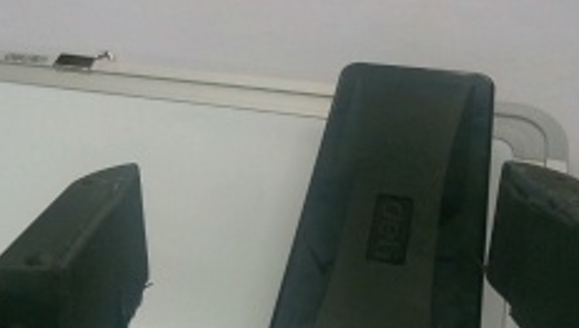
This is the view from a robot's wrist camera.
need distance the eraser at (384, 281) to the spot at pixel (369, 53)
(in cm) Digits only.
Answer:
13.5
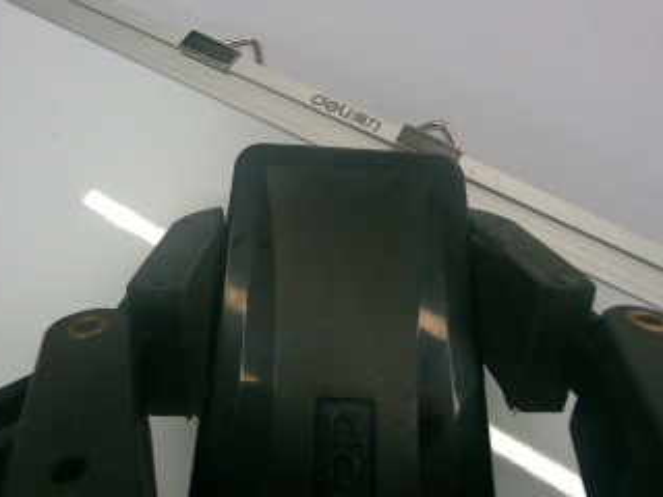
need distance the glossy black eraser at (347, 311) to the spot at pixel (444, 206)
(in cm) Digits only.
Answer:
3.0
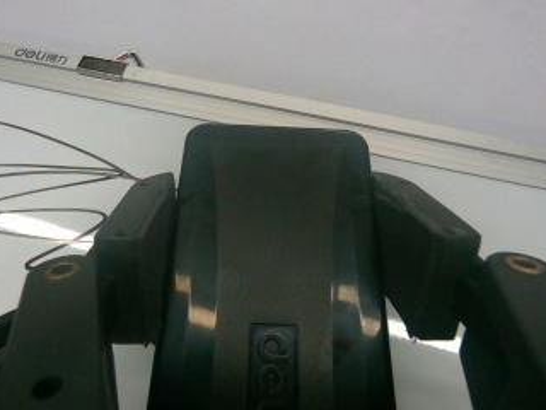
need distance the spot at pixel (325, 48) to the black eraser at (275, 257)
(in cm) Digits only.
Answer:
12.3
